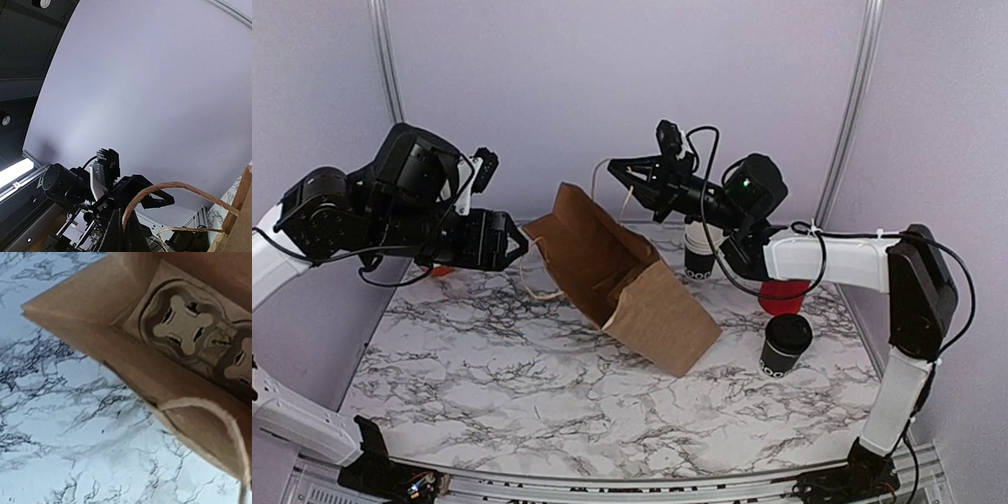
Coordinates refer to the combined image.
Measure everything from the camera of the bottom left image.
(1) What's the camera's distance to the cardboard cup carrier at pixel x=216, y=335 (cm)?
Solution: Its depth is about 43.8 cm.
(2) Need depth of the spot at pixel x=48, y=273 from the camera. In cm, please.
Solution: The depth is 50.3 cm.
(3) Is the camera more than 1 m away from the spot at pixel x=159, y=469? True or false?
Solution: false
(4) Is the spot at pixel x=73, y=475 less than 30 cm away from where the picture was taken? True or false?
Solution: false
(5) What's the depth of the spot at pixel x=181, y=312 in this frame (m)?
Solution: It's 0.442 m away.
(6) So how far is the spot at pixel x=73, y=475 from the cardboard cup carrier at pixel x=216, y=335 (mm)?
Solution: Just about 256 mm.
